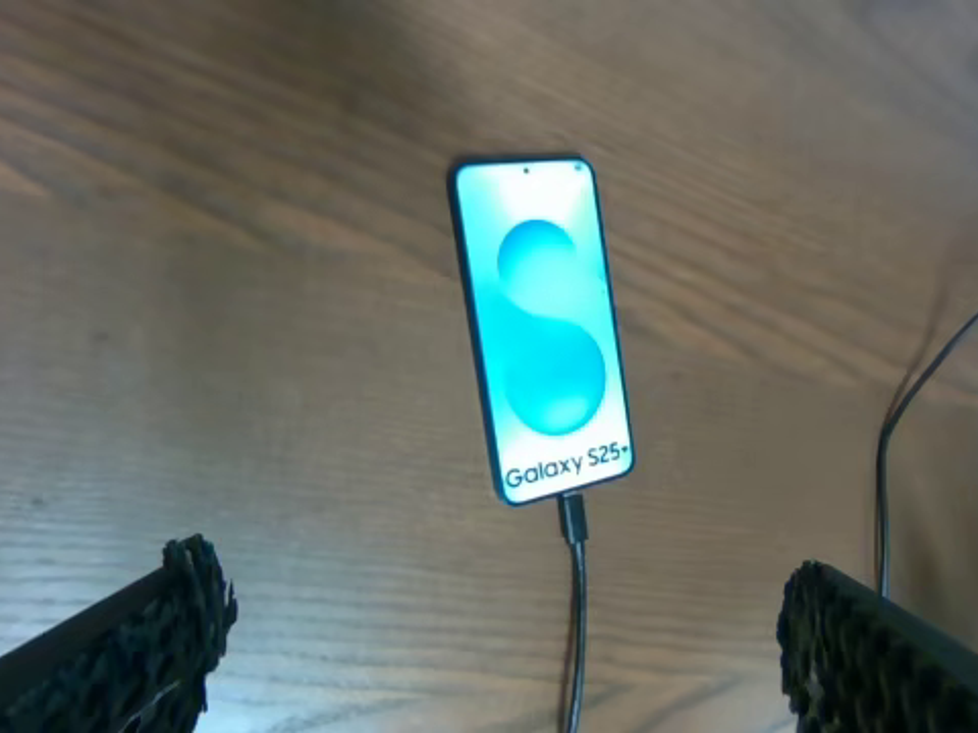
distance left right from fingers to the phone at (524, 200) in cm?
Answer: Right: 0.9 centimeters
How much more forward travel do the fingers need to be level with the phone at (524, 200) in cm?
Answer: 23.9 centimeters
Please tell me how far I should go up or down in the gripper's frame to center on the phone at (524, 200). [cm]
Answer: Up: 0.7 centimeters
